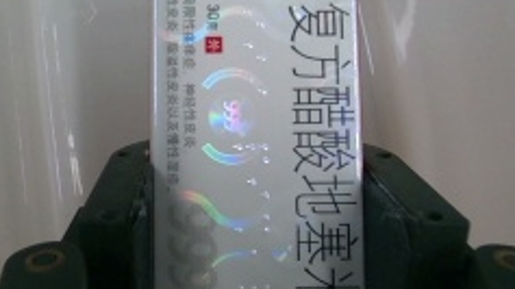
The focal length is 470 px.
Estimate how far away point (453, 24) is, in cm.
23.1
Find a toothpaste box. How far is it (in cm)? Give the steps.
Location: (257, 146)
Edge pixels: (153, 152), (359, 152)
Span in pixels = 359 - 153 = 206 px
Physical span ~ 3.8 cm
Distance = focal length * physical span / span in pixels = 470 * 3.8 / 206 = 8.7 cm
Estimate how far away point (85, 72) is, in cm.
21.5
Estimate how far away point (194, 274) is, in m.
0.085
